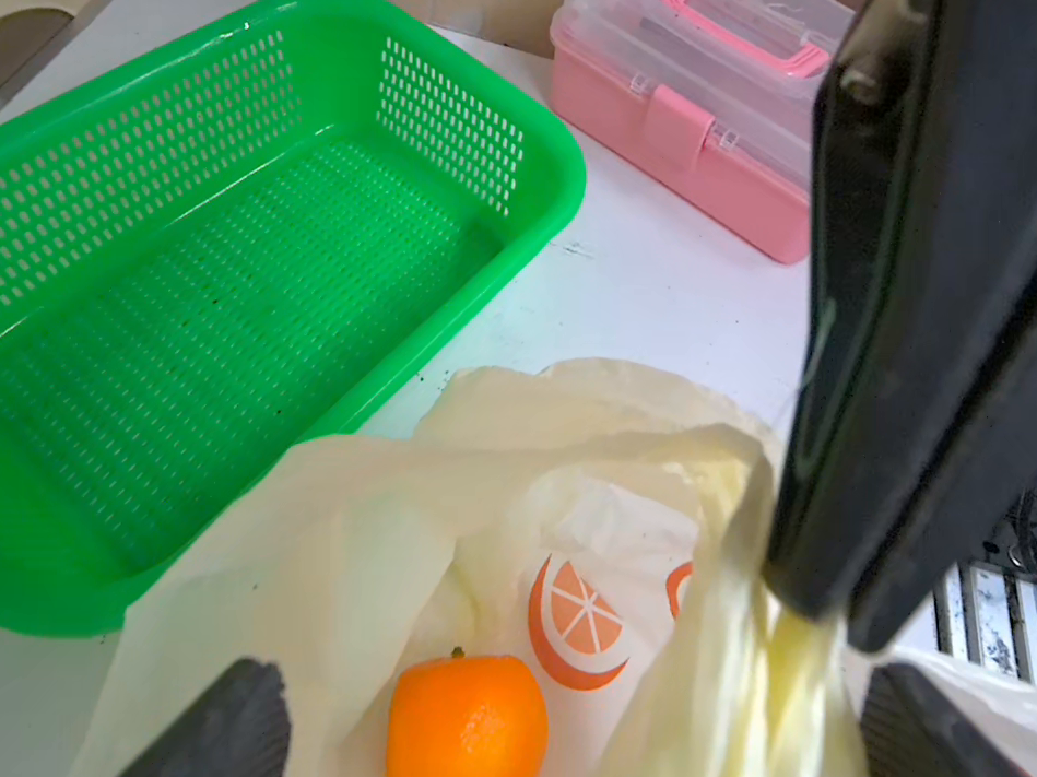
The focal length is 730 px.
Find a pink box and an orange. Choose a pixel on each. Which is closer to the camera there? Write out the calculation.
Pink box: at (694, 43), depth ≈ 52.7 cm
Orange: at (468, 726), depth ≈ 32.1 cm
Comparison: 32.1 < 52.7
Answer: orange
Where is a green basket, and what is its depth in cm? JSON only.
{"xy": [155, 289], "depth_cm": 47.4}
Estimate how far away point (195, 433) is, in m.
0.43
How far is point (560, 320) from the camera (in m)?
0.51
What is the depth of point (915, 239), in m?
0.08
